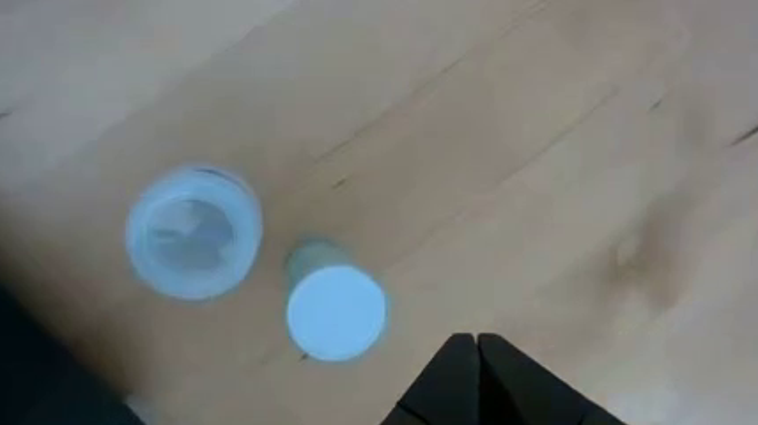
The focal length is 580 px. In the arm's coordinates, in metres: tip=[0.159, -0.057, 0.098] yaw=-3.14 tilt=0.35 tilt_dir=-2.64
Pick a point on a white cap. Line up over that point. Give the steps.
White cap: at (335, 301)
Spot straight below the gripper: (395, 301)
Error right in the image ≈ -0.016 m
Error up in the image ≈ 0.001 m
Image right, in the arm's axes = (cos(yaw), sin(yaw)) = (cos(-3.14), sin(-3.14)) = (-1.000, -0.002)
Image up, in the arm's axes = (-sin(yaw), cos(yaw)) = (0.002, -1.000)
Move = error right × image right + error up × image up = -0.016 × (-1.000, -0.002) + 0.001 × (0.002, -1.000) = (0.016, -0.001) m
Goal = tip + move = (0.159, -0.057) + (0.016, -0.001) = (0.175, -0.058) m
Distance to move = √(0.016² + (-0.001)²) = 0.016 m
Lined up already (within 0.02 m)? 0.016 < 0.02, so yes
